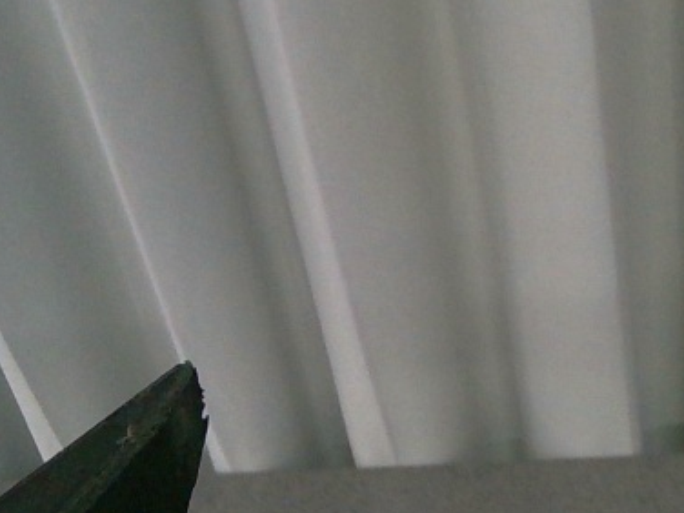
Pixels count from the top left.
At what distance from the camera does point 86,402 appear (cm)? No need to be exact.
~69 centimetres
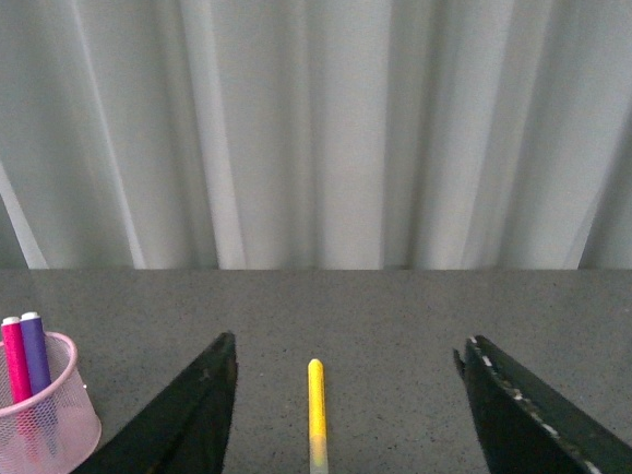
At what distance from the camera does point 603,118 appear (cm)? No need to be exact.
~55 centimetres
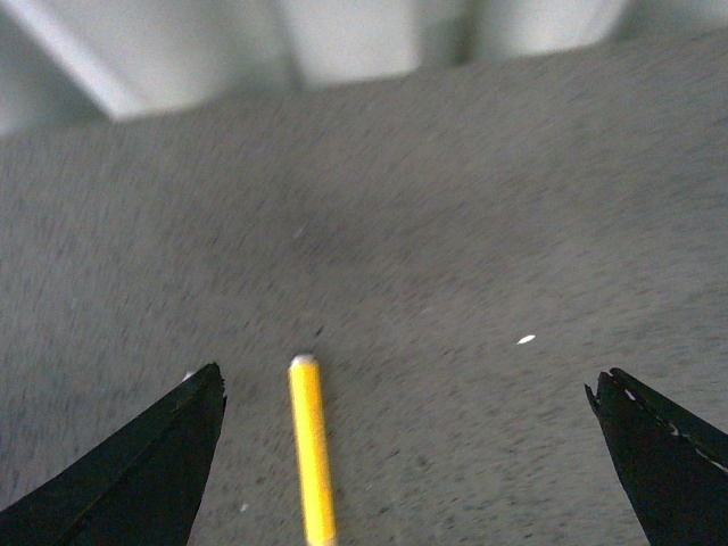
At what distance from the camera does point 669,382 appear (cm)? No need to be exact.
~24 centimetres
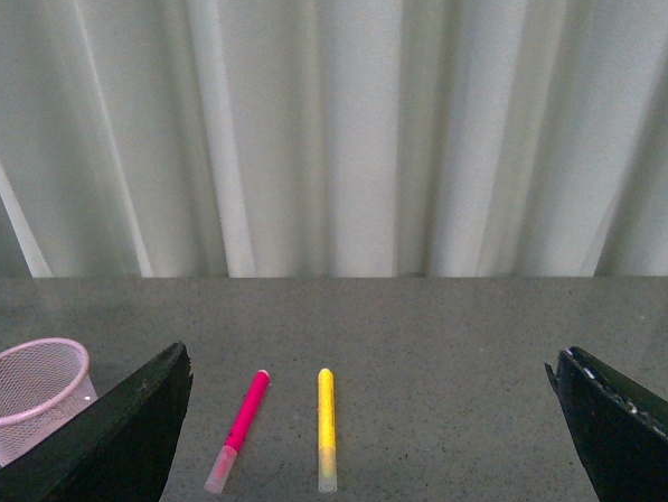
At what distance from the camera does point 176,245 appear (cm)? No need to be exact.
~65 centimetres
